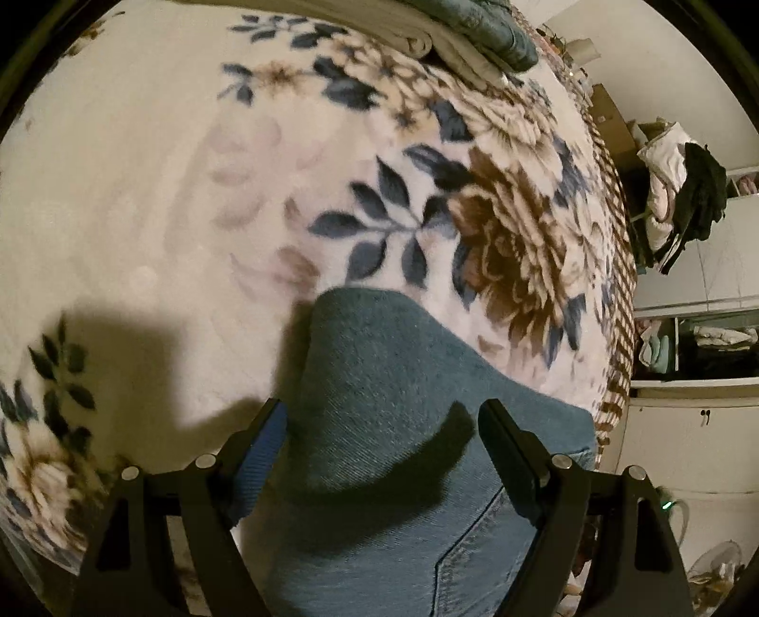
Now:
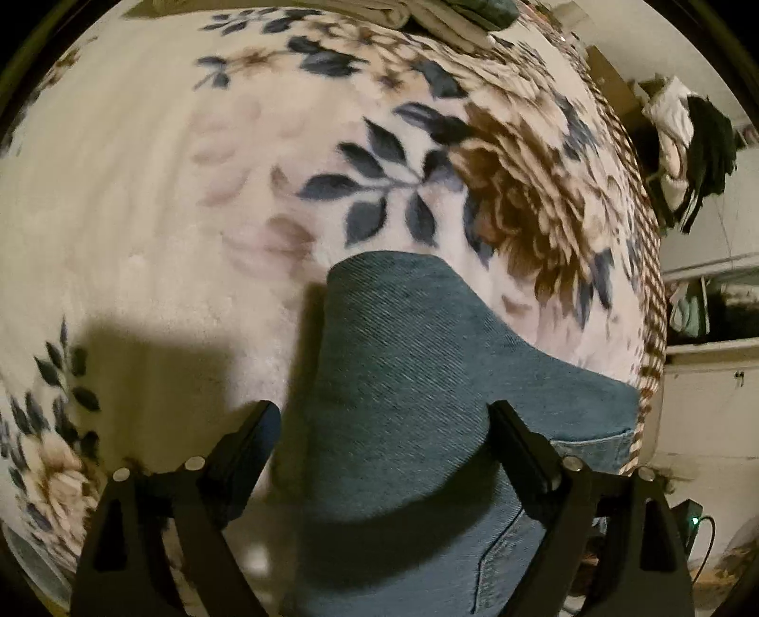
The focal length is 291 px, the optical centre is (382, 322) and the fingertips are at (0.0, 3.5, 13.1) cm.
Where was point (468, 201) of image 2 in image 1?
[459, 247]
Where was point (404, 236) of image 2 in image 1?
[398, 278]
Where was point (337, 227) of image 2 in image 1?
[340, 264]
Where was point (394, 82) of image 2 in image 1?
[408, 121]
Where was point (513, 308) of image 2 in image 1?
[487, 348]
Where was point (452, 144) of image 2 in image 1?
[452, 190]
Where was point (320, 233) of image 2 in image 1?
[324, 269]
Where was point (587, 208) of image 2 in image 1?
[567, 255]
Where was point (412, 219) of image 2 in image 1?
[408, 262]
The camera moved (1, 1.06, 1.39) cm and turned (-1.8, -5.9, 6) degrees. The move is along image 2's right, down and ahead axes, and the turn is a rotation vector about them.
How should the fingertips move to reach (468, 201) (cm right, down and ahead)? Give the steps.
In image 1: (459, 247)
Lens distortion: too large to triangulate
Estimated depth ~ 13.8 cm
Right of the camera ~ 4.5 cm
Down from the camera ~ -6.3 cm
From the fingertips = (right, down, depth) - fingertips = (4.5, -6.3, 13.8) - (0.0, 3.5, 13.1) = (4.5, -9.8, 0.7) cm
Between the fingers? no
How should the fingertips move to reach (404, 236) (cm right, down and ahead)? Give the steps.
In image 1: (398, 278)
Lens distortion: small
With the camera's turn undone = (398, 278) rotated by (1.8, 5.9, -6) degrees = (423, 265)
Parallax in y = 265 - 236 = 29 px
Pixels from centre = 265 - 322 = -57 px
Depth = (focal length * move down - pixels from centre * move ahead) / parallax = (291 * 1.06 - (-57) * 1.39) / 29 = (308.46 - (-79.23)) / 29 = 387.69 / 29 = 13.4 cm
Right of the camera = (x - centre x) * depth / focal length = (404 - 382) * 13.4 / 291 = 1.0 cm
Down from the camera = (y - centre y) * depth / focal length = (236 - 322) * 13.4 / 291 = -4.0 cm
From the fingertips = (right, down, depth) - fingertips = (1.0, -4.0, 13.4) - (0.0, 3.5, 13.1) = (1.0, -7.5, 0.3) cm
Between the fingers? no
